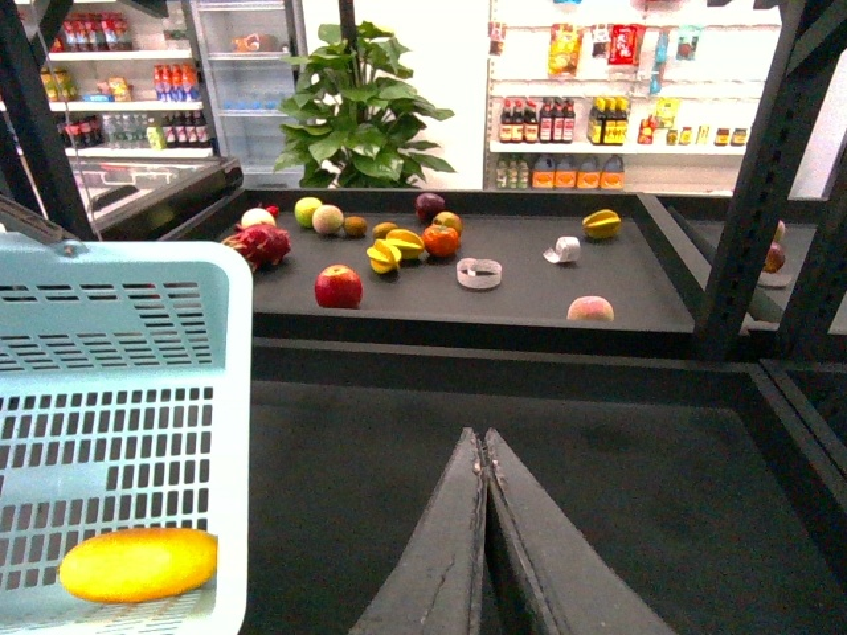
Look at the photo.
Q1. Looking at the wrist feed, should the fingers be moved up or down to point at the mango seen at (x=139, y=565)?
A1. down

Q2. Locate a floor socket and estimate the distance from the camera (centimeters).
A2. Not found.

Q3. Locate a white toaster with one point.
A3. Not in the image.

